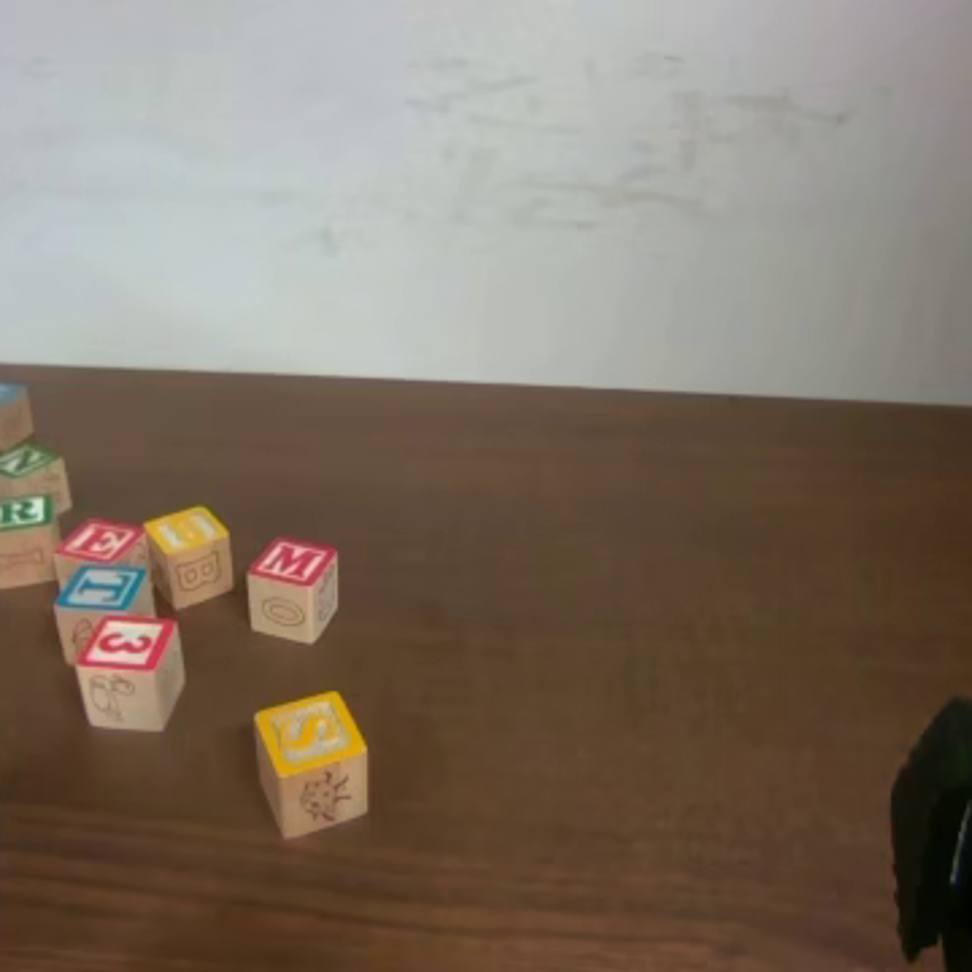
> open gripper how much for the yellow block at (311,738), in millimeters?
29 mm
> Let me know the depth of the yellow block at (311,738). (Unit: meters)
0.290 m
